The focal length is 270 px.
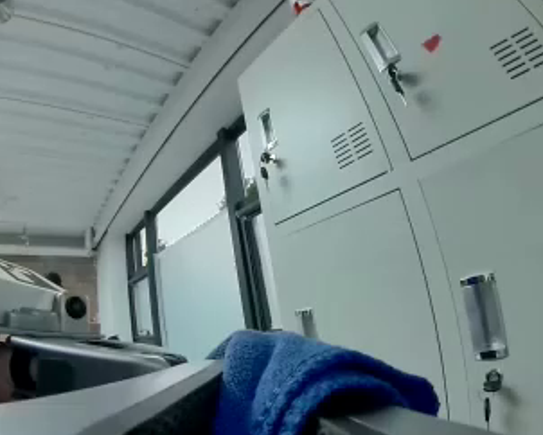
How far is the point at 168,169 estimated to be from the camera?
7.861 ft

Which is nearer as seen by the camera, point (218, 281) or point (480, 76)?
point (480, 76)

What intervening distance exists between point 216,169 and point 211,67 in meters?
0.821

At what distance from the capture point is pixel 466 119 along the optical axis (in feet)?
1.062

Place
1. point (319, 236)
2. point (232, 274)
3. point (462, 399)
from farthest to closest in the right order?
point (232, 274), point (319, 236), point (462, 399)

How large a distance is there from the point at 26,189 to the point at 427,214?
11.082ft

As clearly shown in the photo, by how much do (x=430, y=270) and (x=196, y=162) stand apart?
228.9 cm

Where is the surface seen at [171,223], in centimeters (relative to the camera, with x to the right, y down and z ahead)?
(-103.4, 5.8, 270.8)

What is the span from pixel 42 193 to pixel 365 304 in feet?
10.908

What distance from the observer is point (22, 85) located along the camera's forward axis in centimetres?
131.5

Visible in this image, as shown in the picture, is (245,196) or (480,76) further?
(245,196)

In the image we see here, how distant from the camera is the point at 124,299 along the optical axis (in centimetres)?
329.5

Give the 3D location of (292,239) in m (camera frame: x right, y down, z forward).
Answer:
(0.041, 0.044, 0.530)

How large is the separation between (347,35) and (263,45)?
118.6 cm

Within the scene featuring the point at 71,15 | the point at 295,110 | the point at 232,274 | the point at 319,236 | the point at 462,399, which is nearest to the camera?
the point at 462,399

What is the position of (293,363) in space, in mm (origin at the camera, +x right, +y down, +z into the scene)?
(8, 49, 84)

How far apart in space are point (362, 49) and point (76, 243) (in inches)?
164.58

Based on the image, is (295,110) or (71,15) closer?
(295,110)

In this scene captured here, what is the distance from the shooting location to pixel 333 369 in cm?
8.1

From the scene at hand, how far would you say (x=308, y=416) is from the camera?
0.230ft

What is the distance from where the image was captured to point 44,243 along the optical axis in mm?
3000

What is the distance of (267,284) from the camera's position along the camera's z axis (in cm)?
166.5

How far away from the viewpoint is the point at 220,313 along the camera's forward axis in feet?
6.550
